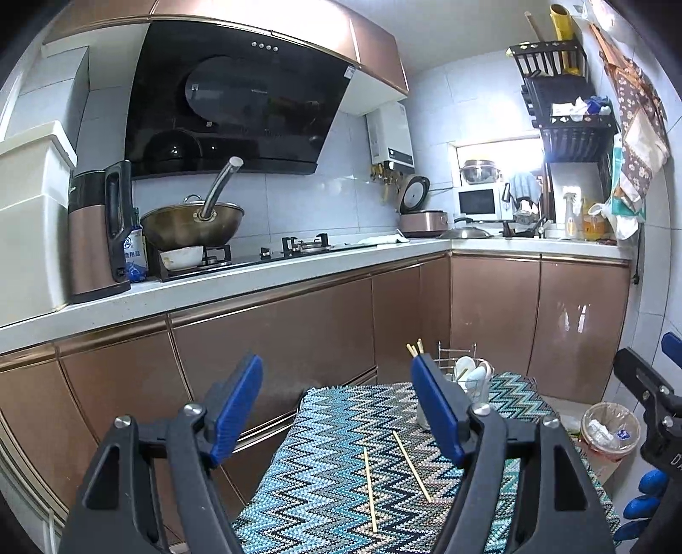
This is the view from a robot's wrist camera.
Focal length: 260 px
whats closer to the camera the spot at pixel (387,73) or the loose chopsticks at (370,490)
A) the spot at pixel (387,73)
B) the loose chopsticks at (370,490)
B
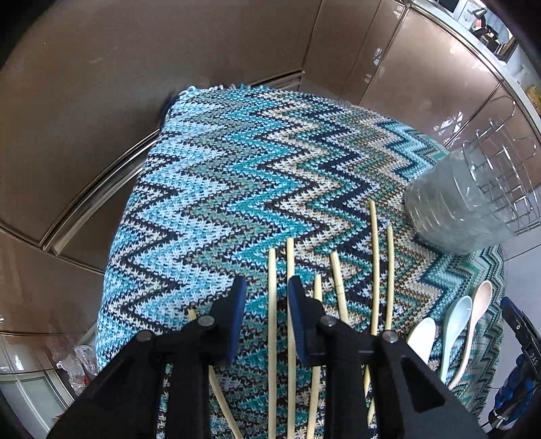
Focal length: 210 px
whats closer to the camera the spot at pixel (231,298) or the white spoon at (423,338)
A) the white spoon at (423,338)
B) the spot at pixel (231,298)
B
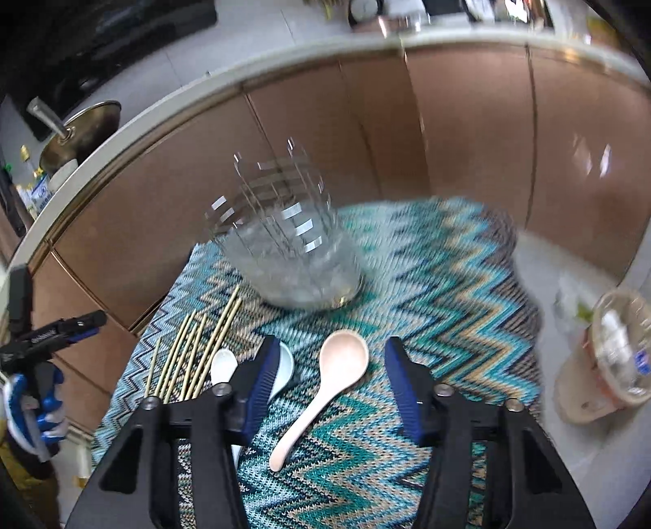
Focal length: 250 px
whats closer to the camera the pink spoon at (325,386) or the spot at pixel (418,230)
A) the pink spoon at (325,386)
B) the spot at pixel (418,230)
A
